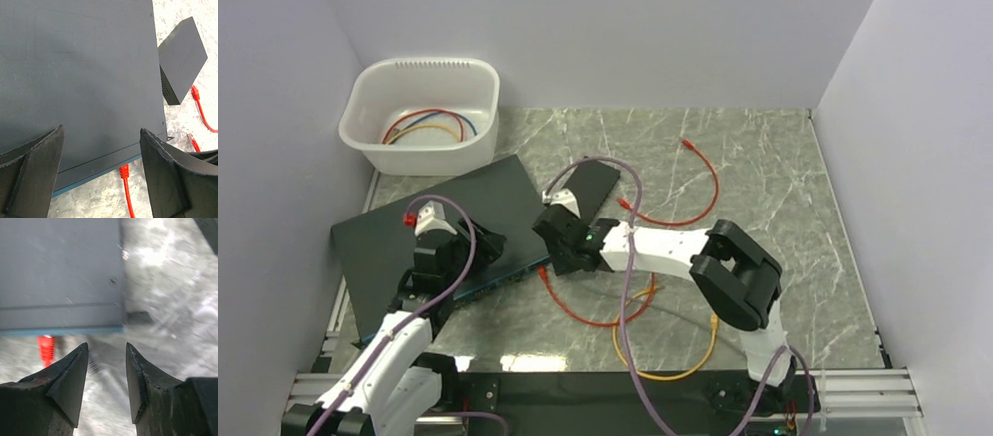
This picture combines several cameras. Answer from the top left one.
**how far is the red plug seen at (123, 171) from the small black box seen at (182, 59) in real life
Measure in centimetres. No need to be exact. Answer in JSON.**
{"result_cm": 23}

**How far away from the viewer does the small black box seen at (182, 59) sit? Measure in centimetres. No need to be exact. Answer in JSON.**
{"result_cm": 33}

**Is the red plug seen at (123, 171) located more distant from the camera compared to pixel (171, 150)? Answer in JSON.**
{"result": true}

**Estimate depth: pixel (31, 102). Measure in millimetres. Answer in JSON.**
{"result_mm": 152}

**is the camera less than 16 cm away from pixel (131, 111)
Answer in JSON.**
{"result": false}

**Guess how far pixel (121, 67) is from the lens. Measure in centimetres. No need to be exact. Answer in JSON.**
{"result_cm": 21}

